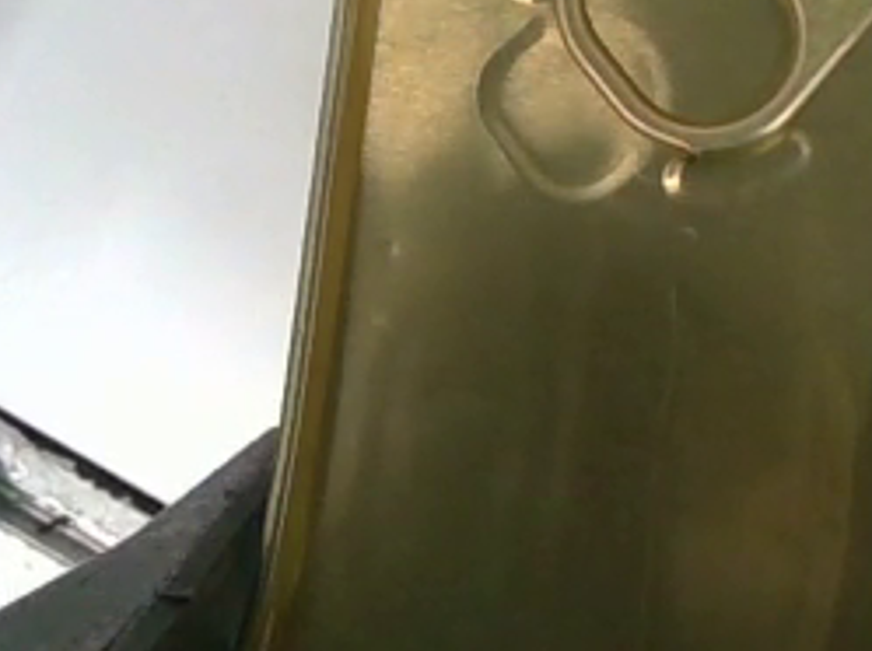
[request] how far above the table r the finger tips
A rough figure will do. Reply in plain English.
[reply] The tips are 168mm up.
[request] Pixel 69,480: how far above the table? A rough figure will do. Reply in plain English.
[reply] Its height is 0mm.
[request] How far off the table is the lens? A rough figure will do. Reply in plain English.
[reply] The camera is at 318mm.
